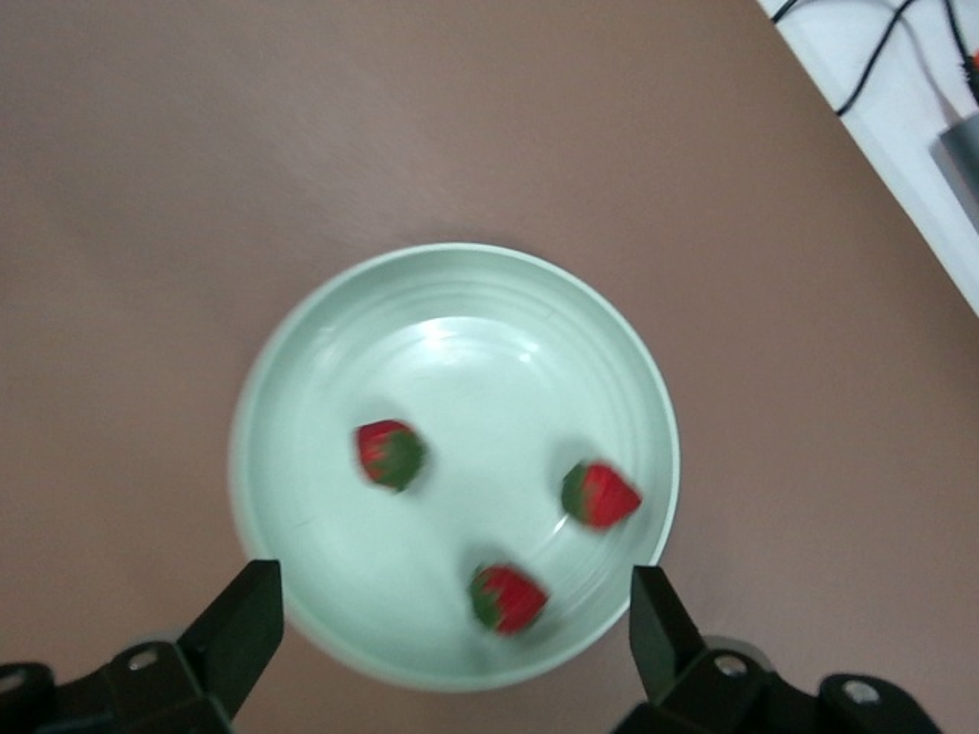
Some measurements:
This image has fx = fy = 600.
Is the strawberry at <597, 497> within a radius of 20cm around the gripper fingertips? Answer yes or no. yes
